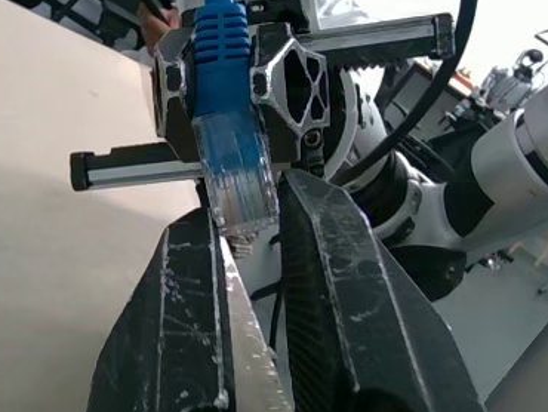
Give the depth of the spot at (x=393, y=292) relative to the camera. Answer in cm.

6.9 centimeters

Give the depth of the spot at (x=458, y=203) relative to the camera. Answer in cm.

36.8 centimeters

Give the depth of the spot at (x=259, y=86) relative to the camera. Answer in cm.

10.3 centimeters

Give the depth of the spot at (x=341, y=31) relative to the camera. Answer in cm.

18.0 centimeters

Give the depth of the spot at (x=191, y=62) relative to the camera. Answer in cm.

10.3 centimeters

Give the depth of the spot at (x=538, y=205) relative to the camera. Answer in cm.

34.4 centimeters

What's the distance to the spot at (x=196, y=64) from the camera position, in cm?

10.3 centimeters

